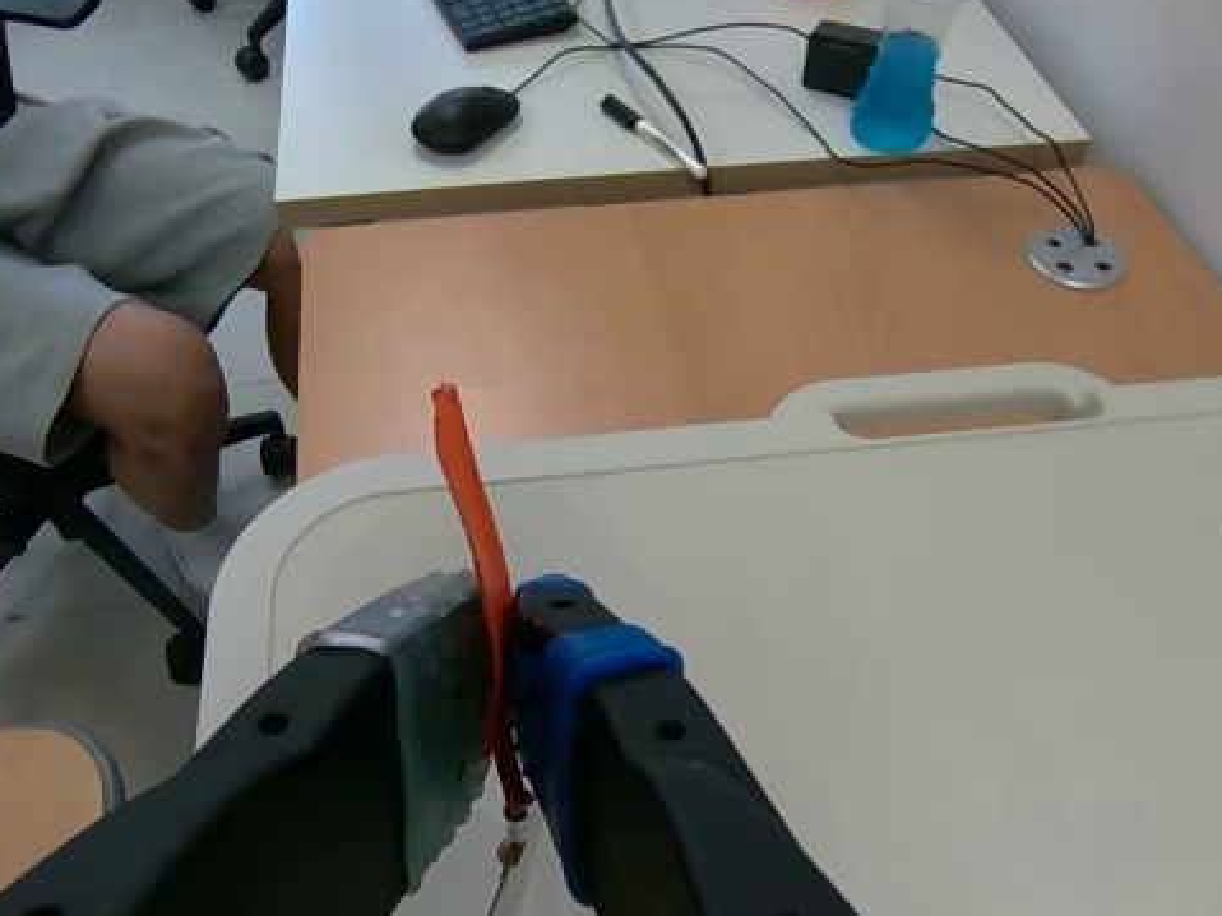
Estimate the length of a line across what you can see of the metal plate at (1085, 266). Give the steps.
Real span ≈ 7.5 cm
Opposite edges: (1028, 245), (1126, 274)
Span in pixels = √((1126 - 1028)² + (274 - 245)²) = 102 px
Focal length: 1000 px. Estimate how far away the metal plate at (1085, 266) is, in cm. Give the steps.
Depth = focal length × real span / span in pixels = 1000 × 7.5 / 102 = 73.5 cm
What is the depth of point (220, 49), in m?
2.255
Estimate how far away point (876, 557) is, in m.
0.327
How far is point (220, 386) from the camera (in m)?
0.978
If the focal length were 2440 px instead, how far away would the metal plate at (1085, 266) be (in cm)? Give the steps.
Depth = focal length × real span / span in pixels = 2440 × 7.5 / 102 = 179.4 cm
